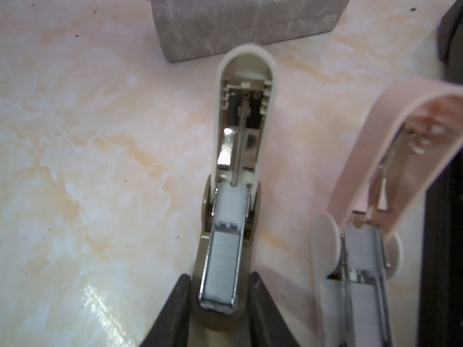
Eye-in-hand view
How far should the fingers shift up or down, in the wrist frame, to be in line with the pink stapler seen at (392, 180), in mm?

51 mm up

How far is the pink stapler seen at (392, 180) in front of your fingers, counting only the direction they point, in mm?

about 5 mm

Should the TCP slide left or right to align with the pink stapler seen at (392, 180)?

right

